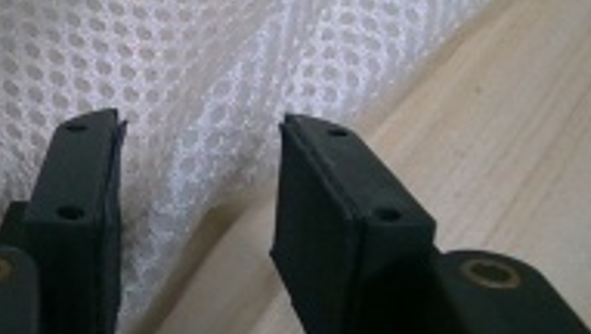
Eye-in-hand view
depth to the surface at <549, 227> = 5.8 in
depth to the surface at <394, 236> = 3.1 in
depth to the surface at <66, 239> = 2.9 in
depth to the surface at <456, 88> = 6.0 in
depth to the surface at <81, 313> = 2.9 in
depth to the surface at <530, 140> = 6.1 in
